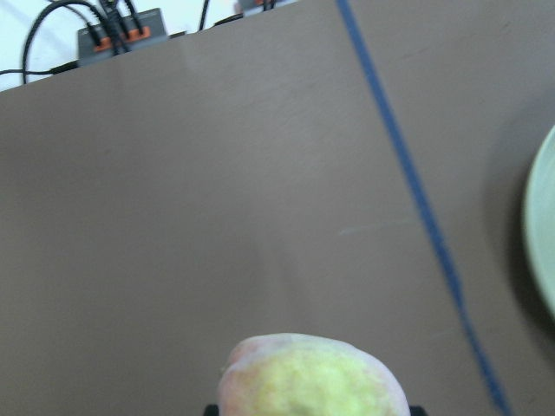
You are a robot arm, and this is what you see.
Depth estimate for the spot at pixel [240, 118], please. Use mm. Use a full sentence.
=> The range from the camera to the spot at pixel [240, 118] is 318 mm.
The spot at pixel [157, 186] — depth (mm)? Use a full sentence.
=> The spot at pixel [157, 186] lies at roughly 303 mm from the camera.
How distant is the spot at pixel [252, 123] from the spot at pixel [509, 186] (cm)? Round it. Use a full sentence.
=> The vector from the spot at pixel [509, 186] to the spot at pixel [252, 123] has a length of 21 cm.
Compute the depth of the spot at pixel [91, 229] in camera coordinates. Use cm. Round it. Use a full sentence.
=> From the lens, the spot at pixel [91, 229] is about 30 cm away.
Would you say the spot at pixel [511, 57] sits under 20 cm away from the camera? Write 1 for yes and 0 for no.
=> 0
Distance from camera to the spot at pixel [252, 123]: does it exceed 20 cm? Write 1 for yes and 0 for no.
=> 1
